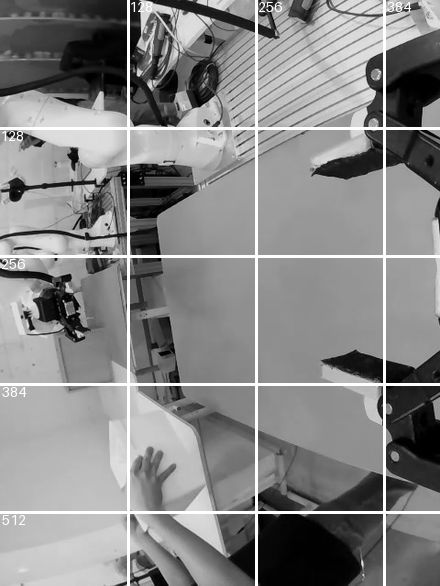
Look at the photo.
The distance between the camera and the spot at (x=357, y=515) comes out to 0.68 m.
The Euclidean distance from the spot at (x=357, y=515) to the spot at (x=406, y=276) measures 0.67 m.
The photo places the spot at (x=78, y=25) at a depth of 2.16 m.
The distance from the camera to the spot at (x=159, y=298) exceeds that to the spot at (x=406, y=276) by 1.78 m.
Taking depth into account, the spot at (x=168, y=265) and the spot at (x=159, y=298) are 1.23 m apart.
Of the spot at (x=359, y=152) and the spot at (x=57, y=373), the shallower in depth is the spot at (x=359, y=152).
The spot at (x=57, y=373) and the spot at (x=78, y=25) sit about 3.51 m from each other.
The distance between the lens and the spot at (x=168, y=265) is 1.01 m.
